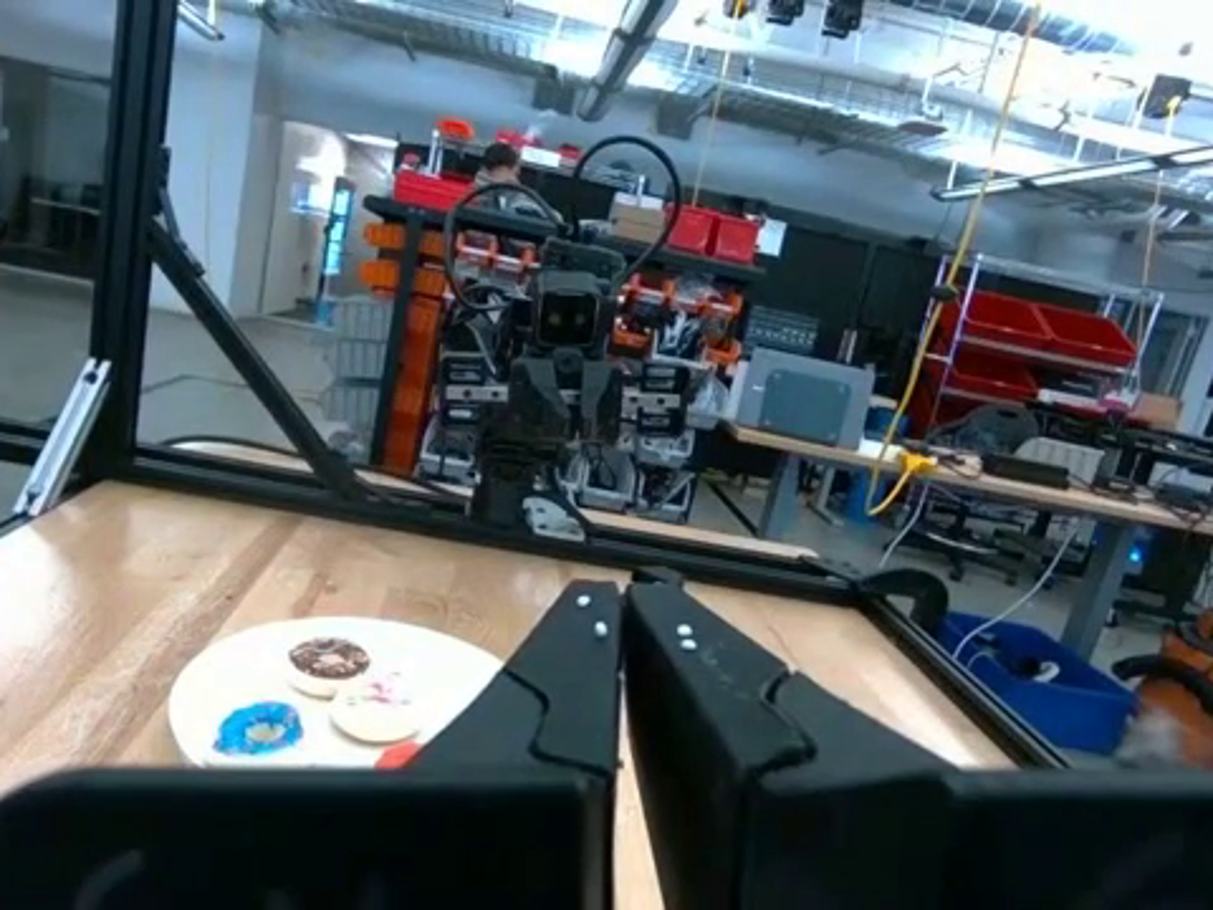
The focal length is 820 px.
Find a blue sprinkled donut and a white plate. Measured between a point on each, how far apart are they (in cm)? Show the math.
Blue sprinkled donut: at (264, 729), depth ≈ 39.3 cm
White plate: at (236, 678), depth ≈ 43.6 cm
Offset in the image plane ≈ 3.2 cm
Depth offset = 43.6 - 39.3 = 4.3 cm
Total distance = √(offset in the image plane² + depth offset²) = √(3.2² + 4.3²) = 5.4 cm
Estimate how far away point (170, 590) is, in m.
0.56
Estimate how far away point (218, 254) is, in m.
4.92
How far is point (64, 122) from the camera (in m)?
4.49
